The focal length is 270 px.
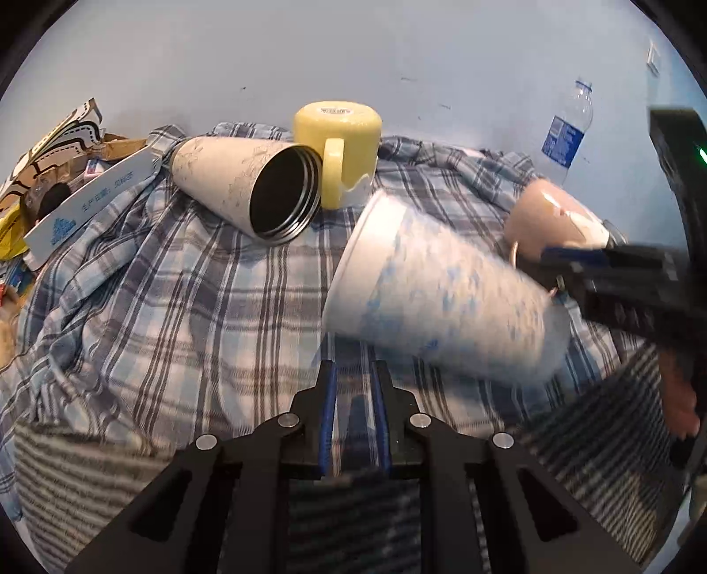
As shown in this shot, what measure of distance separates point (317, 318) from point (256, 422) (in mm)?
79

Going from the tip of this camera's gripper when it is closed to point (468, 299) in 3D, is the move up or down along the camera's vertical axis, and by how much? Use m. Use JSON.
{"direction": "up", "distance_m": 0.034}

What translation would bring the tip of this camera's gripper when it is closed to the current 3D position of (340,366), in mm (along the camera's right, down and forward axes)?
(-7, 7, 31)

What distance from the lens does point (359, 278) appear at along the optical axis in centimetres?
11.5

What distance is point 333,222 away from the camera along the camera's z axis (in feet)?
0.79

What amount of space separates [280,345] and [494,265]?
0.13 metres

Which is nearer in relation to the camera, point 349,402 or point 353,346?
point 349,402

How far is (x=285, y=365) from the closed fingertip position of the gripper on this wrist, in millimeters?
48

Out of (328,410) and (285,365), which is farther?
(285,365)

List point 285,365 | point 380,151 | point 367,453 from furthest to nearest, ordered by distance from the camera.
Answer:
point 380,151
point 285,365
point 367,453

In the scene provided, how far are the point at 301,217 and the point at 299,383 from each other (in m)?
0.15

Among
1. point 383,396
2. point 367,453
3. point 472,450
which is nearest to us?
point 472,450

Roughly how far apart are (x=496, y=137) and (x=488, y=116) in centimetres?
5.3

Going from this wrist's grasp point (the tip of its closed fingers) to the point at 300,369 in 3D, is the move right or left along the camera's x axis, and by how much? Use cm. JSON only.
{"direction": "left", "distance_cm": 3.1}

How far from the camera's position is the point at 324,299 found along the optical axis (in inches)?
7.47

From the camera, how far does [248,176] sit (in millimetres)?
159

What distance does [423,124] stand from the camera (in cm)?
38.9

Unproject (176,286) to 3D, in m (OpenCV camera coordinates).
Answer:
(-0.141, -0.009, 0.184)

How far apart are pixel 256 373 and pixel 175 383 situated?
0.185ft

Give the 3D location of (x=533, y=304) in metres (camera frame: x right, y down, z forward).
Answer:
(0.101, 0.004, 0.127)

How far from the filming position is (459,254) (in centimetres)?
12.4

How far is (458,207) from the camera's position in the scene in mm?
285

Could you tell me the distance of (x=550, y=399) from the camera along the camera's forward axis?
152mm

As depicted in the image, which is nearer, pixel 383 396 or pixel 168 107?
pixel 383 396

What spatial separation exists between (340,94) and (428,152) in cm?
16.9

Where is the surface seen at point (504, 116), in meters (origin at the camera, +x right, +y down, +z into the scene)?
(0.289, -0.345, 0.371)

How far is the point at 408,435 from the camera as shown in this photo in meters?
0.07
